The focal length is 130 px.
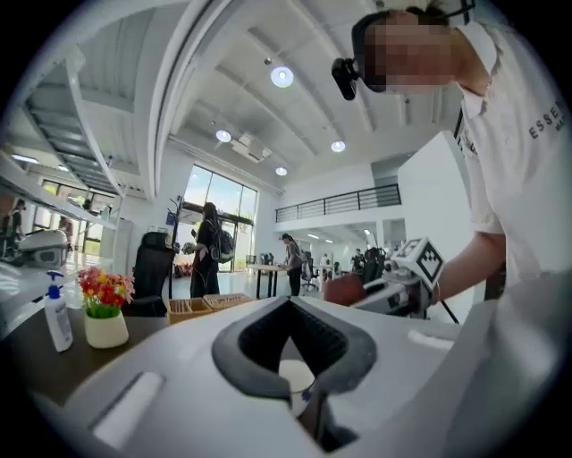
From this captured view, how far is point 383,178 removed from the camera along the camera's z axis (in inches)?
167.44

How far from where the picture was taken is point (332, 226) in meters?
5.333

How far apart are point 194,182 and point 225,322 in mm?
6031

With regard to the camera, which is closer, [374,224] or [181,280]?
[181,280]

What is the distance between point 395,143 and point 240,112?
5822mm

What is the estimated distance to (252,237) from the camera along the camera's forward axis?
6154 mm

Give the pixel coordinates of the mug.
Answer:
(290, 380)

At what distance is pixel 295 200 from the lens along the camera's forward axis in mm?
6581

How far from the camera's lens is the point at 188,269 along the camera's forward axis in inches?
153.67

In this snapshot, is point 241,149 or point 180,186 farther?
point 241,149

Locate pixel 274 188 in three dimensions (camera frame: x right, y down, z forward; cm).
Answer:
(-63.8, -211.7, 685.7)

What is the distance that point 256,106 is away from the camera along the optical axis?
363.0 centimetres

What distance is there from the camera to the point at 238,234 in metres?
5.749

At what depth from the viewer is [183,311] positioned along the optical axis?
347 millimetres

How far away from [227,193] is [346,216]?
5.062 m

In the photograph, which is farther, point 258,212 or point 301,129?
point 258,212

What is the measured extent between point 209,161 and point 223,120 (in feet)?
5.717

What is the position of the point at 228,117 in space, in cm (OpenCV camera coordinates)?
(-219.0, -415.5, 395.2)
